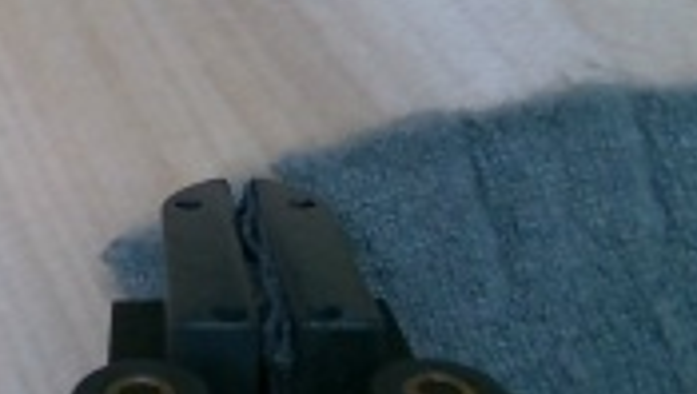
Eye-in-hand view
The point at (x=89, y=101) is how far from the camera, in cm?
The depth is 11.8 centimeters.
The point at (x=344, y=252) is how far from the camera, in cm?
The depth is 8.7 centimeters.
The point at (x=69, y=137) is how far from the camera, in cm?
The depth is 11.7 centimeters.
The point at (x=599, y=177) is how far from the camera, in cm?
The depth is 12.2 centimeters.
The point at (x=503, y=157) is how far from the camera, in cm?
The depth is 12.2 centimeters.
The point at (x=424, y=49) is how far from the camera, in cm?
The depth is 12.5 centimeters.
